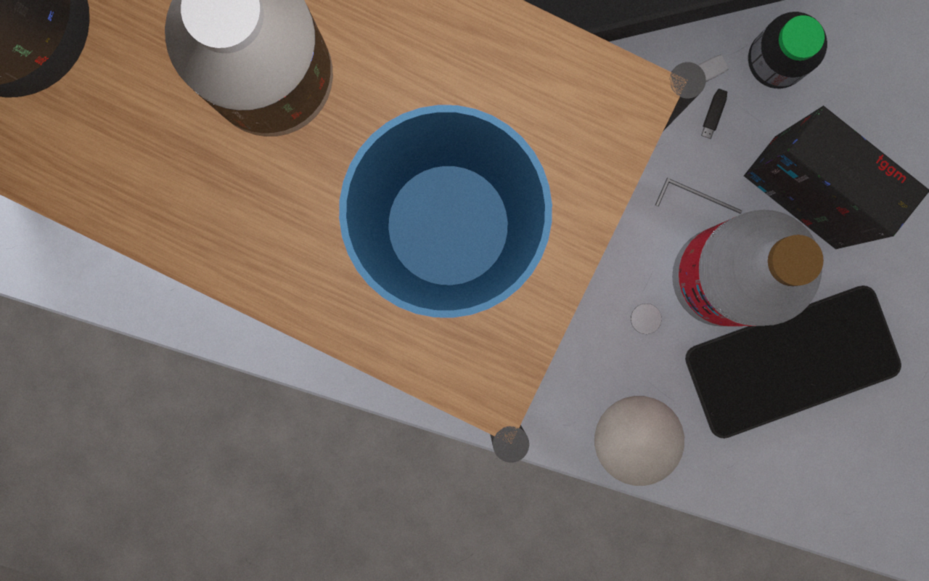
Operator: How long would a straight line from the bottle at pixel (252, 60) to the spot at (653, 513) be? No need to be exact.
Robot: 5 feet.
Operator: I'd like the distance from the camera to the bottle at pixel (252, 60). No need to be exact.
Robot: 2 feet.
Operator: Would you say the spot at (395, 314) or the spot at (797, 129) is farther from the camera?
Robot: The spot at (797, 129).
Operator: Is the ball at pixel (639, 440) farther from the camera than the spot at (470, 515), or is it the other way around?
Robot: The spot at (470, 515).
Operator: What depth does the camera see the plug at pixel (714, 113) at? No need to be exact.
Robot: 4 feet.
Operator: Compute the depth of the spot at (715, 433) in camera coordinates. No need to be exact.
Robot: 4 feet.
Operator: Checking: how far is the ball at pixel (639, 440) from the spot at (200, 535)? No need to be exact.
Robot: 3 feet.
